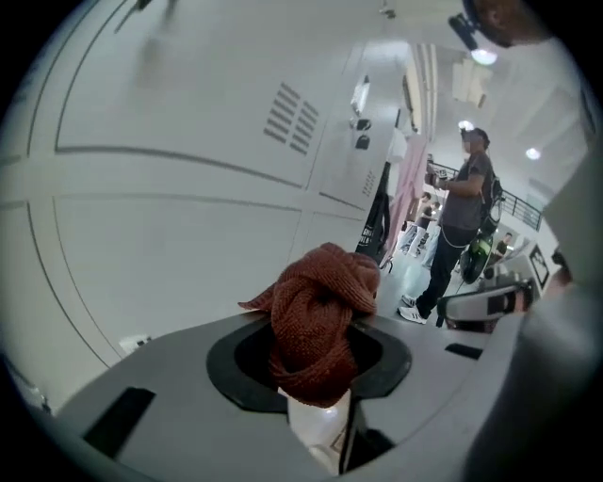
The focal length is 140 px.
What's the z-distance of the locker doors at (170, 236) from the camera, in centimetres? 11.8
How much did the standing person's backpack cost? Can't tell from the photo.
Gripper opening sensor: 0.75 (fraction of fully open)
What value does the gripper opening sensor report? 0.75 of fully open.
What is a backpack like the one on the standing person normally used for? Carrying belongings.
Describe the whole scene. A reddish-brown textured cloth is bunched up in the gripper in front of the camera, next to a wall of pale locker-like doors with vent slots. To the right, a person in a cap, dark clothes and a backpack stands in a bright indoor space. More people and a railing can be seen farther back.
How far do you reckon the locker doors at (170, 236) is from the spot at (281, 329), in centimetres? 14.5
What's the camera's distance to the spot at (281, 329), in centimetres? 7.9
